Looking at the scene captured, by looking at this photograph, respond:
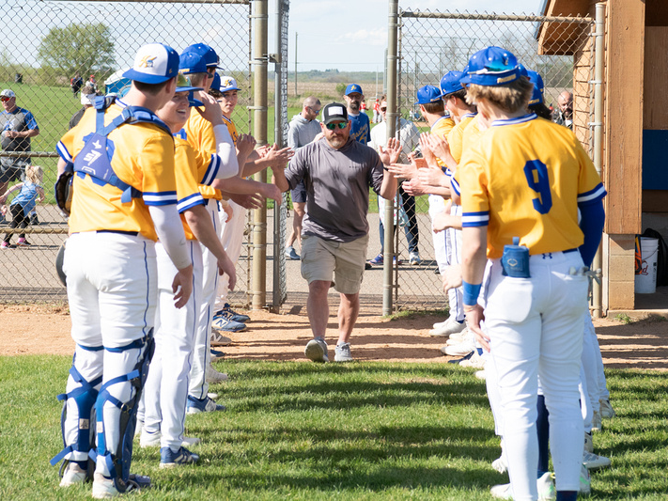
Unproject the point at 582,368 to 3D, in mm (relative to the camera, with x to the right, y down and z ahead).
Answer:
(1352, 643, 8262)

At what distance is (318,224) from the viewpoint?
12.9 meters

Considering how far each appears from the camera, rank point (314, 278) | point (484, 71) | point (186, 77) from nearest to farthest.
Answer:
point (484, 71)
point (186, 77)
point (314, 278)

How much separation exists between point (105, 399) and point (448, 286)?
1.61 meters

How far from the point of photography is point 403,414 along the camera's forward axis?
988 centimetres

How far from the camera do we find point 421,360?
521 inches

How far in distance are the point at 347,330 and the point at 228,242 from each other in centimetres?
147

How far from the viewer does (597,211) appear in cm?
643

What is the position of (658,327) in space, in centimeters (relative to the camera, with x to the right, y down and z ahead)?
(326, 78, 1532)

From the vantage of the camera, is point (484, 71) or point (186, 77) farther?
point (186, 77)

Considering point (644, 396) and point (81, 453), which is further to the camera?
point (644, 396)

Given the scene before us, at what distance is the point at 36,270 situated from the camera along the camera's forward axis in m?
20.4

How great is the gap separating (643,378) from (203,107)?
15.4ft

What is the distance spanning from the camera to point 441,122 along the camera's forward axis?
11.8 meters

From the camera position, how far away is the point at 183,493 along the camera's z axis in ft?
23.3

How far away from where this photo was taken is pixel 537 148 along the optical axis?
19.6 ft

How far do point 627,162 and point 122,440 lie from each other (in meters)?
9.93

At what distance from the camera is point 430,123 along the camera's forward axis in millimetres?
12538

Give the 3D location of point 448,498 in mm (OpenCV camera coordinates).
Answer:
(535, 1157, 7095)

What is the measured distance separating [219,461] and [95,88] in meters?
8.36

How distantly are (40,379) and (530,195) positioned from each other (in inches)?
241

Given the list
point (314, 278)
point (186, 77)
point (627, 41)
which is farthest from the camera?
point (627, 41)
